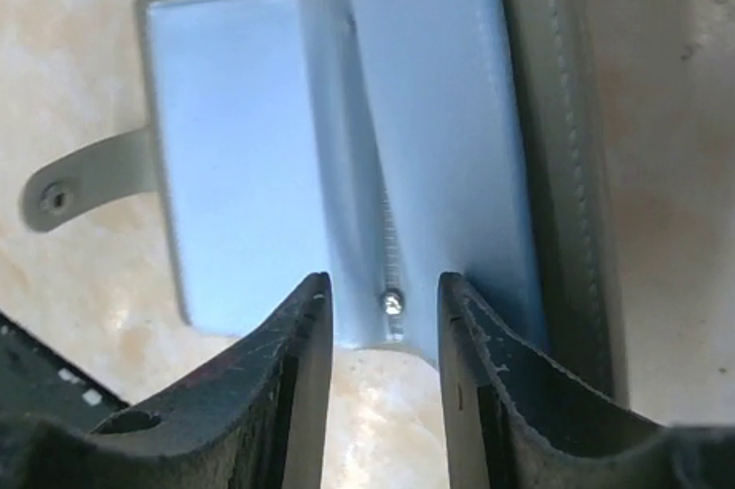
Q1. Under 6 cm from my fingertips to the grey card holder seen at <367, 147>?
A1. yes

